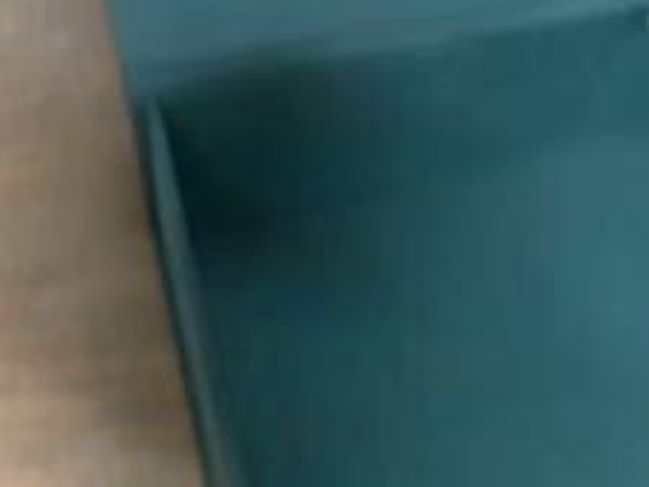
How far does pixel x=1, y=148 lie from the point of view of this shot, in cm? 27.9 cm.
depth check: pixel x=157, y=145 vs pixel x=232, y=229, which is farther Pixel x=232, y=229.
Compute the depth of pixel x=96, y=456 in camera coordinates. Use cm. 25.3 cm.
Tell me how far into the scene pixel x=261, y=387 sits, measured from the camera. Use cm. 26.3 cm.
Give the depth of pixel x=520, y=425 relative to the camera. Use cm. 26.9 cm.
How far is pixel x=157, y=145 from pixel x=261, y=387, in cm? 8.8 cm.
